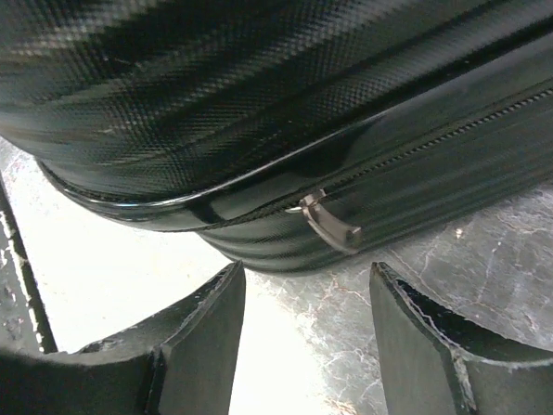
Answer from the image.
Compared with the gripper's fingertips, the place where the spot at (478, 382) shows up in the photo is lower.
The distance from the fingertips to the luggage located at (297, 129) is 6.5 cm.
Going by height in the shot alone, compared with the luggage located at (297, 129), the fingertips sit lower.
